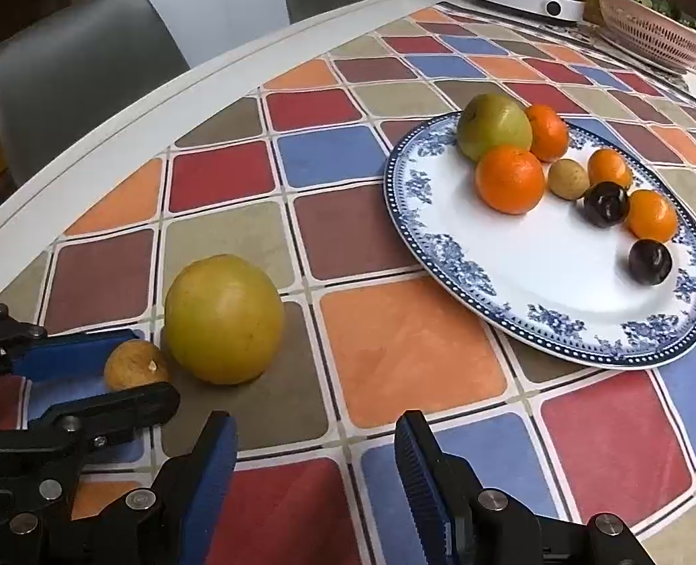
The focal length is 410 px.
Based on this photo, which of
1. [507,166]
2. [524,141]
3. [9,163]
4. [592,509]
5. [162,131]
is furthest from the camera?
[9,163]

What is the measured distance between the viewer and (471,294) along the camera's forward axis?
0.569ft

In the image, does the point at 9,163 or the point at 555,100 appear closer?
the point at 555,100

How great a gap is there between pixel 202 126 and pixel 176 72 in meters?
0.516

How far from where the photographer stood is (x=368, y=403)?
6.13 inches

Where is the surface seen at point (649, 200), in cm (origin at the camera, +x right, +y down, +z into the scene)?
(18.3, -5.2, 19.9)

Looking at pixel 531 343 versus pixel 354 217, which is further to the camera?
pixel 354 217

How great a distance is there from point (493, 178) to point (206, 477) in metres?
0.193

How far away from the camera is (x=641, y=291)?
186mm

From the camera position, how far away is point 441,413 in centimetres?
15.3

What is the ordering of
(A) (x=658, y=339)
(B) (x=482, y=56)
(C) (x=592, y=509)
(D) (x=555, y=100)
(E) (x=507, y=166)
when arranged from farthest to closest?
(B) (x=482, y=56)
(D) (x=555, y=100)
(E) (x=507, y=166)
(A) (x=658, y=339)
(C) (x=592, y=509)

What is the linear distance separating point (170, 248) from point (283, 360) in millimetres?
98

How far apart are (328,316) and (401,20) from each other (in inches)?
19.86

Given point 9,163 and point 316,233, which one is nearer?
point 316,233

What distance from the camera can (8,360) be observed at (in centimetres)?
12.0

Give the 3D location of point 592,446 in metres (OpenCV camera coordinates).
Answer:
(0.103, 0.065, 0.139)

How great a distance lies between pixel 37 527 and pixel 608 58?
73.7cm

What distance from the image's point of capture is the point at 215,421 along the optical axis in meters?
0.109

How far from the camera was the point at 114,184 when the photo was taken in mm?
256

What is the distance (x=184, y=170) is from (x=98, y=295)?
0.110 meters

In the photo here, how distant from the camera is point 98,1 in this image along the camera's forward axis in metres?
0.530

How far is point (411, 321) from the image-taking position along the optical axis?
18.0cm

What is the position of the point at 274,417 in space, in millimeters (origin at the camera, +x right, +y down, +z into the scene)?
(-28, 52, 152)
